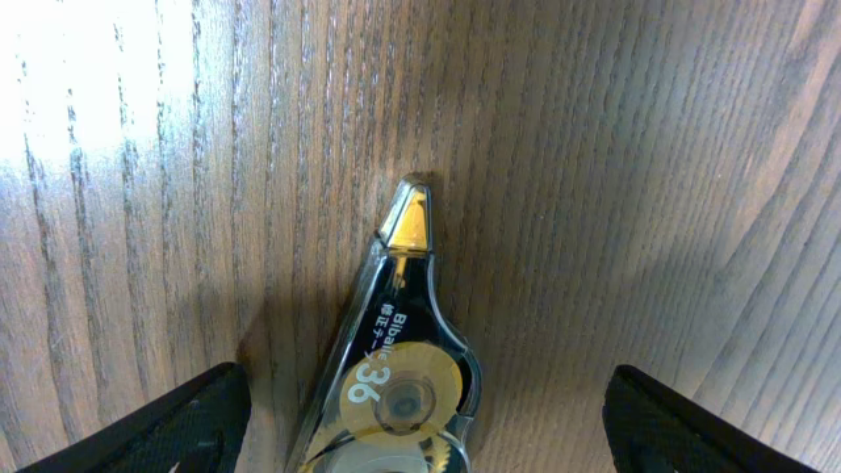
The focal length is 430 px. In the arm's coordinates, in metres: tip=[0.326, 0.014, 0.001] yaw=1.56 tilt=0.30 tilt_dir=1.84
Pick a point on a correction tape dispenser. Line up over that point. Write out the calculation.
Correction tape dispenser: pixel (394, 382)
Spot straight below the gripper: (416, 379)
Error right in the image ≈ -0.005 m
Error up in the image ≈ 0.000 m
Image right, in the arm's axes = (cos(yaw), sin(yaw)) = (cos(1.56), sin(1.56)) = (0.011, 1.000)
Image up, in the arm's axes = (-sin(yaw), cos(yaw)) = (-1.000, 0.011)
Move = error right × image right + error up × image up = -0.005 × (0.011, 1.000) + 0.000 × (-1.000, 0.011) = (0.000, -0.005) m
Target = tip + move = (0.326, 0.014) + (0.000, -0.005) = (0.326, 0.009) m
Distance to move = √(0.000² + (-0.005)²) = 0.005 m
Lined up already (within 0.02 m)? 0.005 < 0.02, so yes
